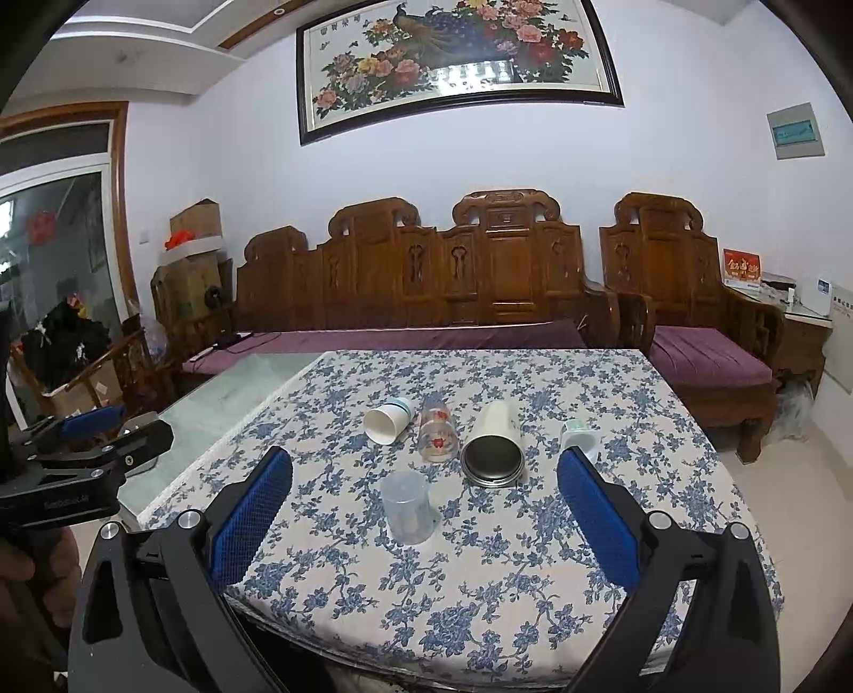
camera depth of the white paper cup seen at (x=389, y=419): 56.1cm
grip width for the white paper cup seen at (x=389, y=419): 6.1cm
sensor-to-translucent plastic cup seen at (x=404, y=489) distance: 35.9cm
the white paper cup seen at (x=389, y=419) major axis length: 10.1cm
